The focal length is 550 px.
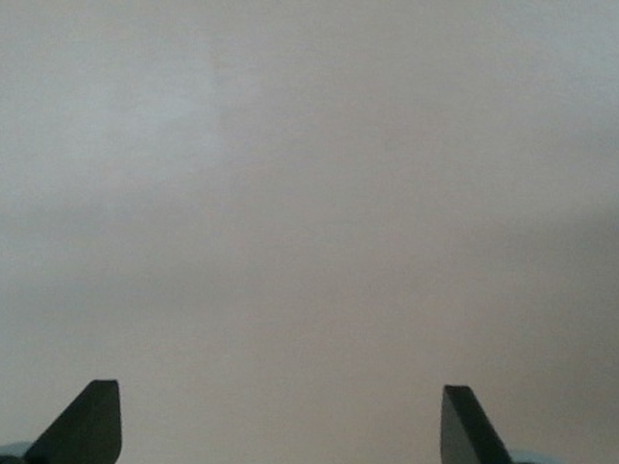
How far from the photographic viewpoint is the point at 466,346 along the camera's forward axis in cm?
55.8

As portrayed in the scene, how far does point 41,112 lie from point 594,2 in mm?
561

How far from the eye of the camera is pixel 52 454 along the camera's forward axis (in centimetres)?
11.7

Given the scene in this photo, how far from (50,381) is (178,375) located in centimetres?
16.2

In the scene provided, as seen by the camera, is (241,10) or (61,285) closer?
(241,10)

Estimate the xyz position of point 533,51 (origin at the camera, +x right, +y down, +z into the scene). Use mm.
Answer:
(206, -166, 492)

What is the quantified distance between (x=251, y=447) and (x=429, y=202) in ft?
1.112

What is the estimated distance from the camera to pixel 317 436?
607 millimetres

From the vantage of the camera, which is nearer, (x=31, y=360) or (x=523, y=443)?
(x=523, y=443)

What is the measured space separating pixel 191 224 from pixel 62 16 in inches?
10.04

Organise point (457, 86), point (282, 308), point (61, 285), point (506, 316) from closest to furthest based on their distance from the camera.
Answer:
point (457, 86)
point (506, 316)
point (282, 308)
point (61, 285)

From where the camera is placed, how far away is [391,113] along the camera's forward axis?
0.525 metres

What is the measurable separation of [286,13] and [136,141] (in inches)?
8.10

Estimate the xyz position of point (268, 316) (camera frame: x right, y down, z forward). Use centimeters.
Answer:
(-4.3, 9.0, 58.8)

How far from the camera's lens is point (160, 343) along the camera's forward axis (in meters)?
0.617

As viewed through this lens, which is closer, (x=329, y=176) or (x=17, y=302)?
(x=329, y=176)

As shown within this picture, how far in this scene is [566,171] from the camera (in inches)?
19.99

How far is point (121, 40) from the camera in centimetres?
55.5

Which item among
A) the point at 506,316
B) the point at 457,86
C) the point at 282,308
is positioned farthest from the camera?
the point at 282,308

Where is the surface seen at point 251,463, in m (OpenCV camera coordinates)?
(-0.065, 0.261, 0.628)

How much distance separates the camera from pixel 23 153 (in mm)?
599

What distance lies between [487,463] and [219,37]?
0.503 metres

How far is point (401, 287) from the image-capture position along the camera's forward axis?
0.557 meters
